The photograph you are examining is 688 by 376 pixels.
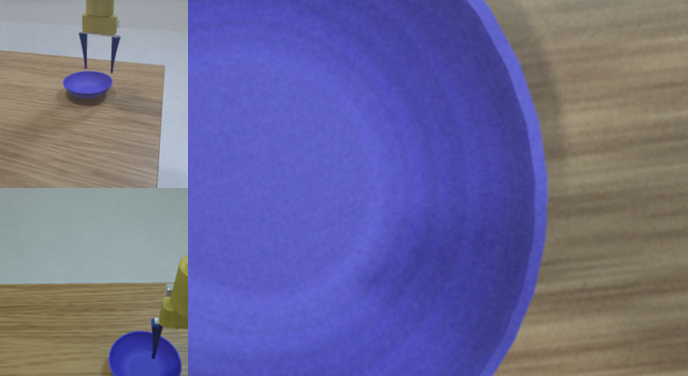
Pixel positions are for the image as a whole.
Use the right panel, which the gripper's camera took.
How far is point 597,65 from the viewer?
20.7 centimetres

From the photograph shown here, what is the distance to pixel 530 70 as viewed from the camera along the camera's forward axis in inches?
8.16

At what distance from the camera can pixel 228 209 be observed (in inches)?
8.26

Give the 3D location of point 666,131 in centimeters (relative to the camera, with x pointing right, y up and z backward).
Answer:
(6.8, 1.7, -21.0)

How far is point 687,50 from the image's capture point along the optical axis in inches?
8.13

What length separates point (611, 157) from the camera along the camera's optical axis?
0.694 feet

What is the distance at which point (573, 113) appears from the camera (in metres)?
0.209

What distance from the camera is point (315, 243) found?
212 mm

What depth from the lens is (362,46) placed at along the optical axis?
0.197 metres

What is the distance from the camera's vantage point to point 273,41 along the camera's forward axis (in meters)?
0.201
